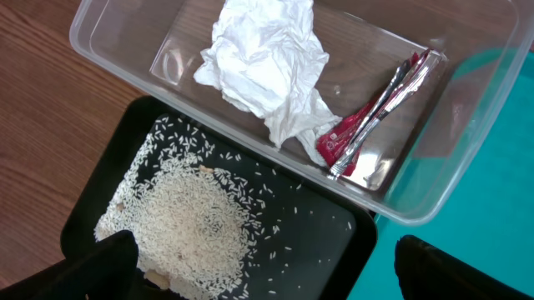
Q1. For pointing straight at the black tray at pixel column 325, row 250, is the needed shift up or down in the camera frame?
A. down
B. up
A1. A

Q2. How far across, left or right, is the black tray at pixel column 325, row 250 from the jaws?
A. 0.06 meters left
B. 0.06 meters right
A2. B

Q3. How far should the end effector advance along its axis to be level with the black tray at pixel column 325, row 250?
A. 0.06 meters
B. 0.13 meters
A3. B

